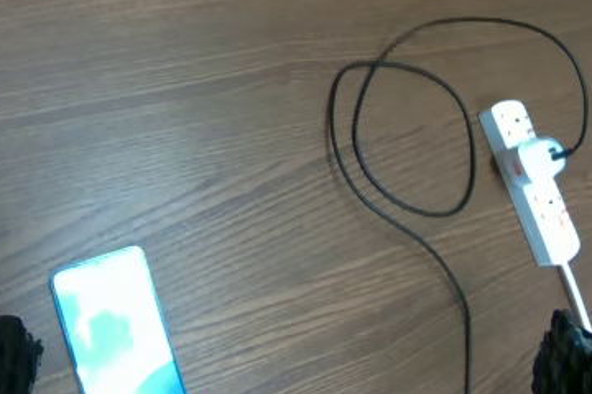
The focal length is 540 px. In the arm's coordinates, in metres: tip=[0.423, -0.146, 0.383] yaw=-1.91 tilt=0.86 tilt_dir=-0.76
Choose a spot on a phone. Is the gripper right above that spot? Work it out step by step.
Phone: at (132, 386)
Where the gripper would land: (85, 329)
Error right in the image ≈ 0.041 m
Error up in the image ≈ -0.044 m
Image right, in the arm's axes = (cos(yaw), sin(yaw)) = (cos(-1.91), sin(-1.91)) = (-0.333, -0.943)
Image up, in the arm's axes = (-sin(yaw), cos(yaw)) = (0.943, -0.333)
Move = error right × image right + error up × image up = 0.041 × (-0.333, -0.943) + (-0.044) × (0.943, -0.333) = (-0.055, -0.024) m
Target = tip + move = (0.423, -0.146) + (-0.055, -0.024) = (0.368, -0.170) m
Length of the move = √((-0.055)² + (-0.024)²) = 0.060 m
Lined up (within 0.02 m)? 0.060 ≥ 0.02, so no
